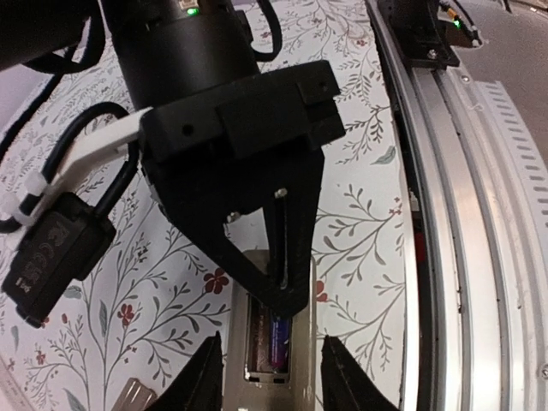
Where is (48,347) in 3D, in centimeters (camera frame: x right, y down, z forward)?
(-18.5, 12.1, 17.2)

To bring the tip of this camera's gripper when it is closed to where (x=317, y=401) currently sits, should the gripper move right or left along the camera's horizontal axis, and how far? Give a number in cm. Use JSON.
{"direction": "right", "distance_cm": 2.5}

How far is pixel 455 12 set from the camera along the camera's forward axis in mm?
310

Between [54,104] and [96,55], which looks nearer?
[96,55]

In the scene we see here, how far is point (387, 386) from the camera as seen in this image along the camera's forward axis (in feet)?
0.433

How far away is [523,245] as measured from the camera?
0.152 m

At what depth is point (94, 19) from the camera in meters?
0.089

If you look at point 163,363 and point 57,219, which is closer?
point 57,219

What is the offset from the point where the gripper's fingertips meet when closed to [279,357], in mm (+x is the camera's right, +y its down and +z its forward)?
(4, 28, 41)

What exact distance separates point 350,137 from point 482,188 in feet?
0.378

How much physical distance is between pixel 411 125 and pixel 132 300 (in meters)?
0.264

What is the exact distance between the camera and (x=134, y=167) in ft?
0.346

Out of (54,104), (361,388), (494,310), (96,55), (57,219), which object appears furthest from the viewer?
(54,104)

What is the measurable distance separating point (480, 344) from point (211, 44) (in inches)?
8.17

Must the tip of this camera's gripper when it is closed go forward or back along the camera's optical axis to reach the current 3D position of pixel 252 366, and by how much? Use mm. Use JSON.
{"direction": "forward", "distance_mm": 40}

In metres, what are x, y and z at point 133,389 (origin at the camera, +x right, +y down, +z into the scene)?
(-0.090, 0.122, 0.148)

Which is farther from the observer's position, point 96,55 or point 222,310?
point 222,310

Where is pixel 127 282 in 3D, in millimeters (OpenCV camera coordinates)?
(-108, 60, 195)

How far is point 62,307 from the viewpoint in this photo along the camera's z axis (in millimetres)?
190

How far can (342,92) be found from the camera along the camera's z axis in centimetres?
26.3

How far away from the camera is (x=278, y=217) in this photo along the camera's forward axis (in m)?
0.137

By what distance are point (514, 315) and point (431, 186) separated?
0.363 feet

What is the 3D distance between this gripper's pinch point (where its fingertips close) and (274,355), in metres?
0.049

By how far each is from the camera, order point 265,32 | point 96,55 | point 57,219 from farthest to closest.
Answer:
point 265,32 > point 96,55 > point 57,219

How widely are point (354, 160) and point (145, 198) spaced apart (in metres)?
0.175

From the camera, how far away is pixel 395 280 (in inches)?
6.51

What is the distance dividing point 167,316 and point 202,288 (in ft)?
0.103
